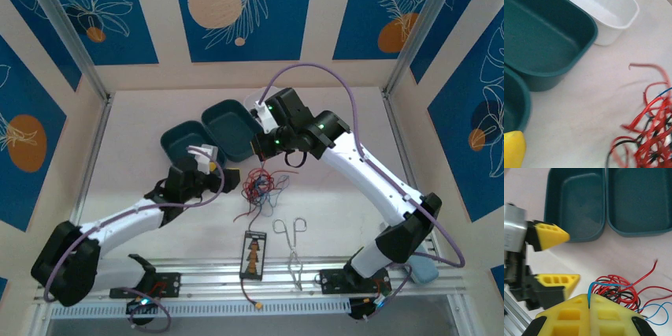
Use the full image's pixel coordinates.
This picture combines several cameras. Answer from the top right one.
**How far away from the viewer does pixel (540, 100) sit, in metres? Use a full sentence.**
The z-distance from the camera to pixel (540, 100) is 0.24 metres.

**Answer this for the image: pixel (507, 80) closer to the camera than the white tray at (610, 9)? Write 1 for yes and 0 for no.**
1

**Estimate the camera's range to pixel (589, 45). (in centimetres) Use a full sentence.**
Pixel (589, 45) sits 24 centimetres from the camera.

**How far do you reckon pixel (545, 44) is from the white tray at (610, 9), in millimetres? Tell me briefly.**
Straight-line distance, pixel (545, 44) to the white tray at (610, 9): 214 millimetres.

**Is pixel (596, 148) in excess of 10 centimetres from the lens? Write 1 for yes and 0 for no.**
1

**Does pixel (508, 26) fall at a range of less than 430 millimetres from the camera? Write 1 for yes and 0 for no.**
1

